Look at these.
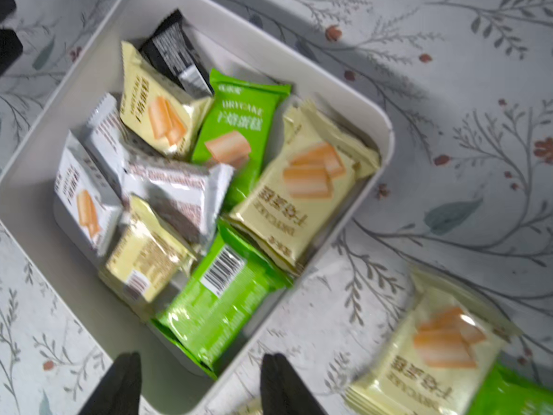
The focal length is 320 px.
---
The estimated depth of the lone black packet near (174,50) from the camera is 0.22 meters.
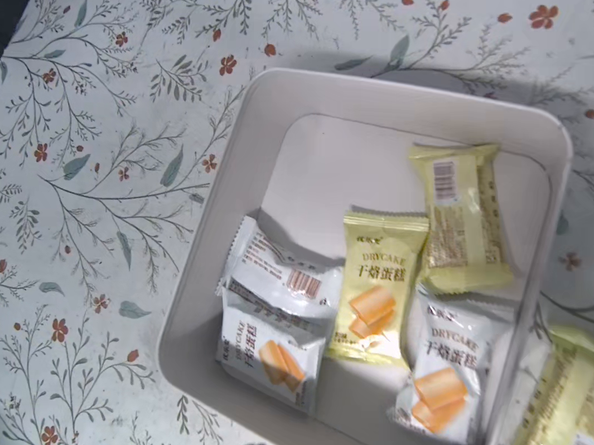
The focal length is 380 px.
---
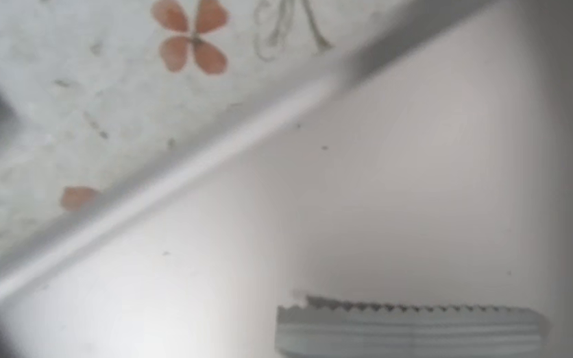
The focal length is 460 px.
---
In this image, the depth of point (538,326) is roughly 0.09 meters.
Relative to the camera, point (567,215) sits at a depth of 0.09 meters.
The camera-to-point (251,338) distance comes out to 0.10 meters.
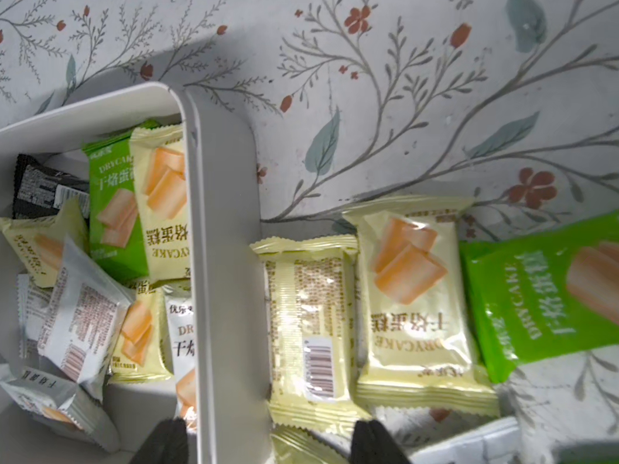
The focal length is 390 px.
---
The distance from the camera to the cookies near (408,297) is 0.17 meters.
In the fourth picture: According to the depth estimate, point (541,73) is 0.17 meters from the camera.
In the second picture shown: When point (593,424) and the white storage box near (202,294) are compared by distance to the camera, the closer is point (593,424).
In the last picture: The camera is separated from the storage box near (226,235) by 0.18 meters.
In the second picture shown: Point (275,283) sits 0.24 meters from the camera.
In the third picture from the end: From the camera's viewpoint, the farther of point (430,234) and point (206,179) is point (206,179).
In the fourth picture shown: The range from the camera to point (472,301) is 0.17 meters.
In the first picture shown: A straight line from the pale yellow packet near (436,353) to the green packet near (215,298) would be 0.12 meters long.
